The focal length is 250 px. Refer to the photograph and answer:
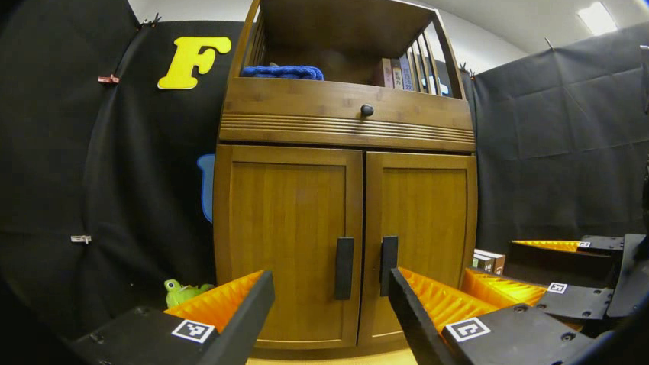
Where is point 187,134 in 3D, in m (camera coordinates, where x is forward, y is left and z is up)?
(0.830, 0.537, 0.198)

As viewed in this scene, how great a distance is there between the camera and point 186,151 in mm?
831

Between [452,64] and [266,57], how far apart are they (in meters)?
0.701

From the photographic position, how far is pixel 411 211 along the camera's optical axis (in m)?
0.483

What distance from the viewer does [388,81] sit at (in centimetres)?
78.0

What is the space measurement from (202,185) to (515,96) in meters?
1.650

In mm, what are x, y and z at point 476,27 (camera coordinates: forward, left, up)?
(1654, -1589, 1762)

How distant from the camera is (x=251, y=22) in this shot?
50.1cm

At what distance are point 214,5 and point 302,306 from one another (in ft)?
5.925

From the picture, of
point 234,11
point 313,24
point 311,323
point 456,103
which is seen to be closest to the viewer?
point 311,323

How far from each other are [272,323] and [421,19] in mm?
1104

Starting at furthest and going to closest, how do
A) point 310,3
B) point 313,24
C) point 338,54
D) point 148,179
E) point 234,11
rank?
point 234,11 → point 338,54 → point 148,179 → point 313,24 → point 310,3

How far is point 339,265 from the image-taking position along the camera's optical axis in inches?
16.84

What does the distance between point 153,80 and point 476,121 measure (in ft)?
5.727

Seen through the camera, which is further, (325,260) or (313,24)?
(313,24)

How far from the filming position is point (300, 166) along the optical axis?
1.507 ft

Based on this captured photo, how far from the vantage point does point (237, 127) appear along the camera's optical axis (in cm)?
44.5

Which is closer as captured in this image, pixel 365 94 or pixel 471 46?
pixel 365 94

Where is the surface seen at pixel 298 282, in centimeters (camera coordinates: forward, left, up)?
(44.9, 5.2, -22.9)

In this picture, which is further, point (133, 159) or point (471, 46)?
point (471, 46)

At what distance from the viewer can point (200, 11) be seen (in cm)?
99.0

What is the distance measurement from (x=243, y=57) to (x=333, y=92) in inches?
9.97

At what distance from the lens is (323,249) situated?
45.7 cm
